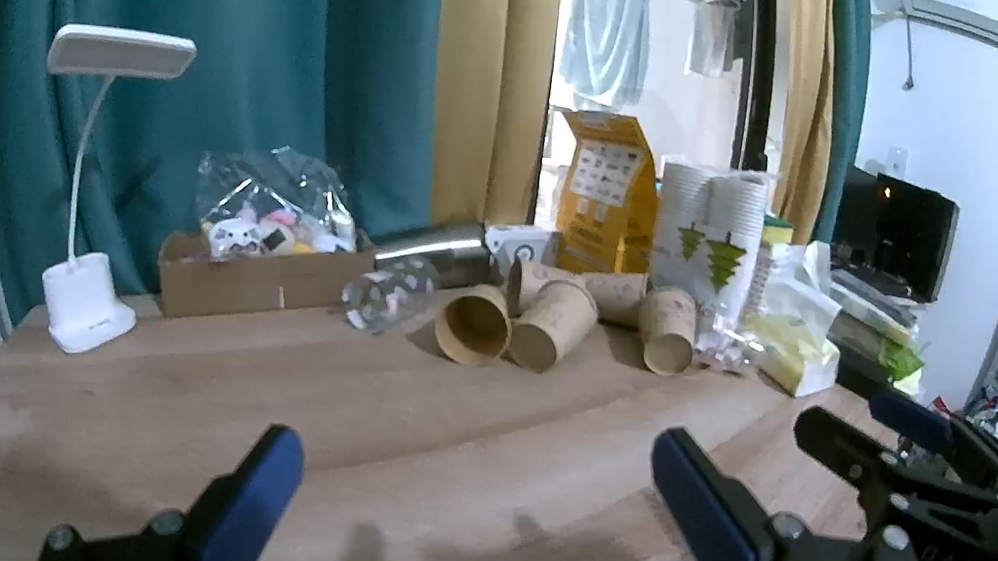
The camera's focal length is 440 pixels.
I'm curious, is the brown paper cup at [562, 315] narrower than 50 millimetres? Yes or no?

no

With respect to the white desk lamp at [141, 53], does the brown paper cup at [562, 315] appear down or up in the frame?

down

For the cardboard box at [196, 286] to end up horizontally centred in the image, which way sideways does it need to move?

right

